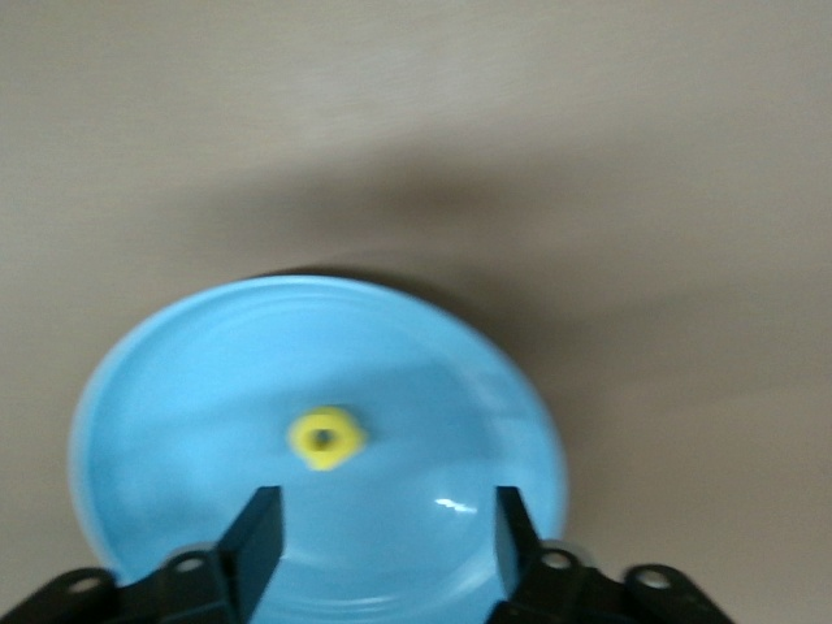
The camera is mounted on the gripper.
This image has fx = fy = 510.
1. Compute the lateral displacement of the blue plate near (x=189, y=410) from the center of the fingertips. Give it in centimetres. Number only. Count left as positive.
8.6
